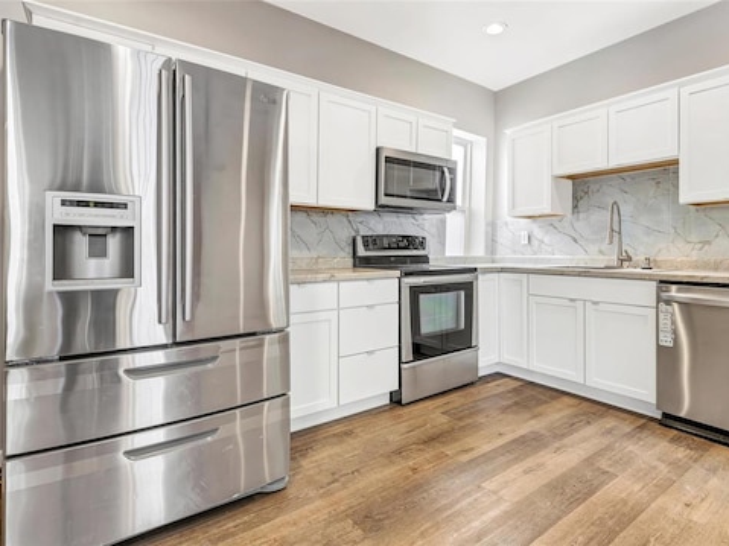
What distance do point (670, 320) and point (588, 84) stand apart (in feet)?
6.99

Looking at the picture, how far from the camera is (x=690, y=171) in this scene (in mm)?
2641

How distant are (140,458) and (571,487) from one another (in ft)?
5.72

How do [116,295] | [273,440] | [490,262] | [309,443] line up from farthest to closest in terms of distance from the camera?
[490,262] > [309,443] > [273,440] > [116,295]

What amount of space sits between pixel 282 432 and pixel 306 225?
1.63m

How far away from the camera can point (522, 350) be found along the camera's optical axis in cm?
341

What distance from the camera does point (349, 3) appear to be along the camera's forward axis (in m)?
2.99

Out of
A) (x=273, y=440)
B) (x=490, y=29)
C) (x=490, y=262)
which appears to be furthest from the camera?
(x=490, y=262)

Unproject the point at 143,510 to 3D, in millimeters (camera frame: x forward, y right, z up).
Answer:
(1667, -776, -845)

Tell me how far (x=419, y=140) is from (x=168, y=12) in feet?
5.90

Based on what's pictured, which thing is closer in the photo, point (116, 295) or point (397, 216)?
point (116, 295)

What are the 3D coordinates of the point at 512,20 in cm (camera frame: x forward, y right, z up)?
(306, 105, 178)

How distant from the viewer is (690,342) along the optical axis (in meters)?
2.33

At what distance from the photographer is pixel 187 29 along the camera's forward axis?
2.77 metres

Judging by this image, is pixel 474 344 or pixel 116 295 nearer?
pixel 116 295

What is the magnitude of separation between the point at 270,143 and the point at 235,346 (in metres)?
0.86

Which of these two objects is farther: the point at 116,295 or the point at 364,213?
the point at 364,213

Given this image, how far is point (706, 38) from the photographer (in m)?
2.78

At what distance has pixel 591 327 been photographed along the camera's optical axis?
2884mm

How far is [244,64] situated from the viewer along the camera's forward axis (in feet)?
8.85

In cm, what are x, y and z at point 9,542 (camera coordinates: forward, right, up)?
(149, -109, -83)

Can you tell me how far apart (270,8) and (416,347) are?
2.48 metres

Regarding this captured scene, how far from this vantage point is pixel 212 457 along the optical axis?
1.81 meters
